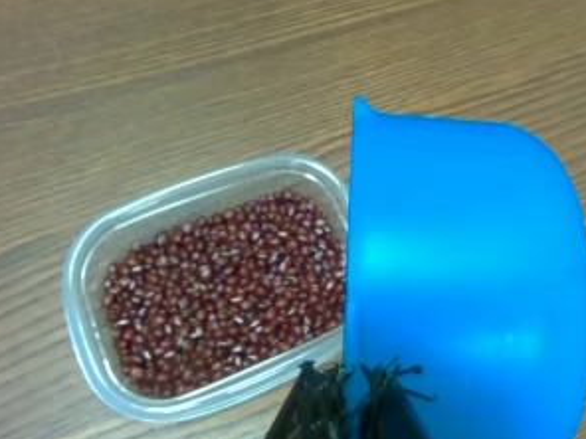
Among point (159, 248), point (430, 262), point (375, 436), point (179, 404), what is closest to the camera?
point (375, 436)

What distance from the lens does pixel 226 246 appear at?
0.379 m

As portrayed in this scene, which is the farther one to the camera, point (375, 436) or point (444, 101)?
point (444, 101)

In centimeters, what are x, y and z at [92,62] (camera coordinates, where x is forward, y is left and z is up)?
(46.2, 14.0, 11.1)

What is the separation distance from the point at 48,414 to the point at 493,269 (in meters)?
0.355

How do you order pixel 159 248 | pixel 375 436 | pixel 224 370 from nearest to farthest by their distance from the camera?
1. pixel 375 436
2. pixel 224 370
3. pixel 159 248

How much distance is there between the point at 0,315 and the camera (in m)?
0.406

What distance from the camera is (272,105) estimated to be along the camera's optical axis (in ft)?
1.507

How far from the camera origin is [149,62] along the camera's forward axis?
0.465 meters

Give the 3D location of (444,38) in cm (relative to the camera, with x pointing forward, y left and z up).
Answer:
(48.6, -11.9, 14.2)

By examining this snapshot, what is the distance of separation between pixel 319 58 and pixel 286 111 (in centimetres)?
5.2

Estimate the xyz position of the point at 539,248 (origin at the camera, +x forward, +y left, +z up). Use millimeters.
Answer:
(96, -38, -4)

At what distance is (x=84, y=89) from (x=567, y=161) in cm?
35.1

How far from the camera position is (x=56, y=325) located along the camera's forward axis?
406 mm

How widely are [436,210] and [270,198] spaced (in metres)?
0.295

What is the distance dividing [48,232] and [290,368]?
187mm

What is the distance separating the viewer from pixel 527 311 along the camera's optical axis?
0.303 ft

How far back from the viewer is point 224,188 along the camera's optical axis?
37.6 centimetres

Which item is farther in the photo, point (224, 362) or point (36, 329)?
point (36, 329)

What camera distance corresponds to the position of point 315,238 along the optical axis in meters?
0.383

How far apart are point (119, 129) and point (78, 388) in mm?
167

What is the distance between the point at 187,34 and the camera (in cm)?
47.4

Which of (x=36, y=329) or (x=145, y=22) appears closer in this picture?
(x=36, y=329)
